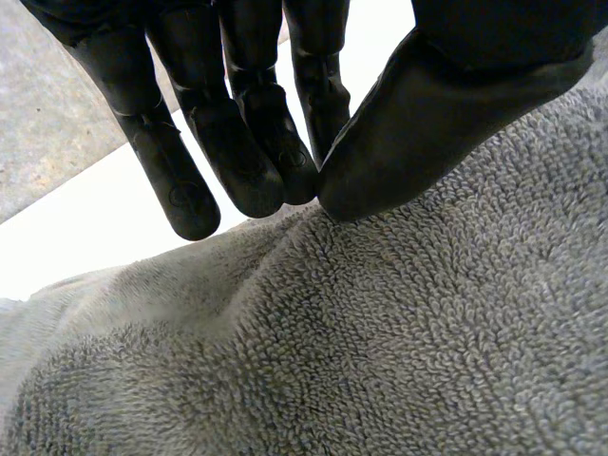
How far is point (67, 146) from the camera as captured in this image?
18.98 inches

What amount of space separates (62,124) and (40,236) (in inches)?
6.41

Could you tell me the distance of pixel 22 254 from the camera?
0.377m

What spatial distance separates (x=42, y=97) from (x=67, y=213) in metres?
0.158

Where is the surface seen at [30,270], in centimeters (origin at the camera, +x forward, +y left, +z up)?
(35.1, 26.0, -3.7)

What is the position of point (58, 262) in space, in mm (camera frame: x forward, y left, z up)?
(346, 230, -29)

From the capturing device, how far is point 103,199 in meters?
0.414

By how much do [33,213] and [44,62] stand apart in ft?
0.601

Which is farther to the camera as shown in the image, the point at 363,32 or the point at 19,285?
the point at 363,32

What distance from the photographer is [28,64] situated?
0.436 meters

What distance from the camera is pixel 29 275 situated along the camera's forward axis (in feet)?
1.127

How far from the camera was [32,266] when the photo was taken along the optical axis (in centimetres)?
35.4

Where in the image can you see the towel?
(380, 333)

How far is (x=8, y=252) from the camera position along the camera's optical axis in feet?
1.276

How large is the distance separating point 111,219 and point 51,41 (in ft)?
0.840

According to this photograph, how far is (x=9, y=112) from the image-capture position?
0.434 meters
